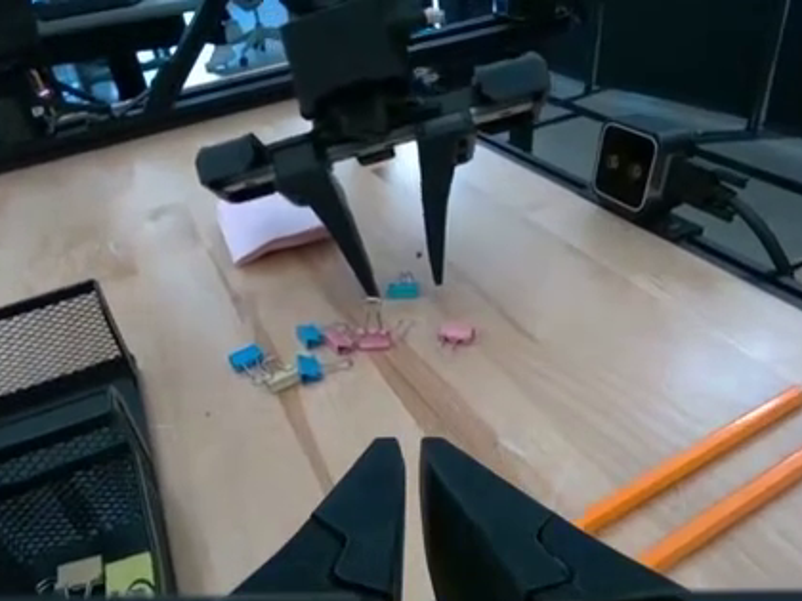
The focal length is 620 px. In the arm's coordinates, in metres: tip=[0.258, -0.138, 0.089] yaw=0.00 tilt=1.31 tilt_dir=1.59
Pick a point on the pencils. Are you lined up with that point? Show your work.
Pencils: pixel (713, 449)
Where the gripper would land, going straight down: below the image
Gap right in the image ≈ 0.115 m
Gap up in the image ≈ 0.084 m
Image right, in the arm's axes = (cos(yaw), sin(yaw)) = (cos(0.00), sin(0.00)) = (1.000, 0.000)
Image up, in the arm's axes = (-sin(yaw), cos(yaw)) = (0.000, 1.000)
Move = gap right × image right + gap up × image up = 0.115 × (1.000, 0.000) + 0.084 × (0.000, 1.000) = (0.115, 0.084) m
Target = tip + move = (0.258, -0.138) + (0.115, 0.084) = (0.373, -0.054) m
Length of the move = √(0.115² + 0.084²) = 0.142 m
Lined up (within 0.02 m)? 0.142 ≥ 0.02, so no
